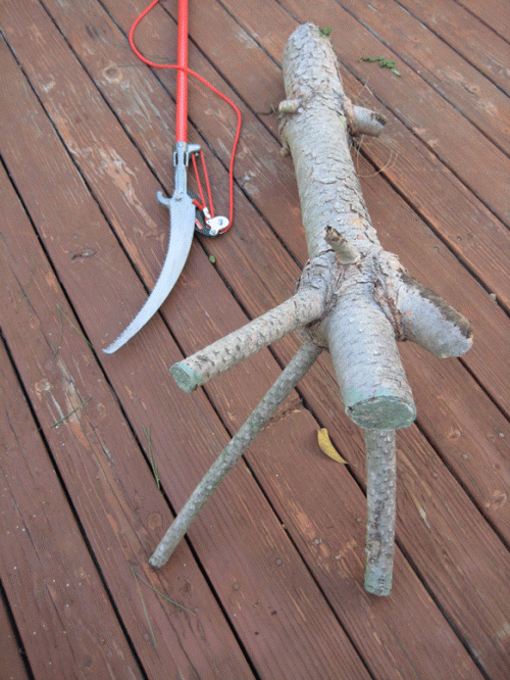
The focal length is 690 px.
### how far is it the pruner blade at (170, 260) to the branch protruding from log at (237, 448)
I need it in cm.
~41.6 centimetres

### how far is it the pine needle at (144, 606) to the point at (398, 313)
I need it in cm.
~57.7 centimetres

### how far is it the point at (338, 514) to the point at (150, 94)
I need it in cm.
~97.1 centimetres

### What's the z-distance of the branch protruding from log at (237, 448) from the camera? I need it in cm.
~100.6 centimetres

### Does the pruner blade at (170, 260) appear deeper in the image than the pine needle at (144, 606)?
yep

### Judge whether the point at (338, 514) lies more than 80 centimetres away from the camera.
yep

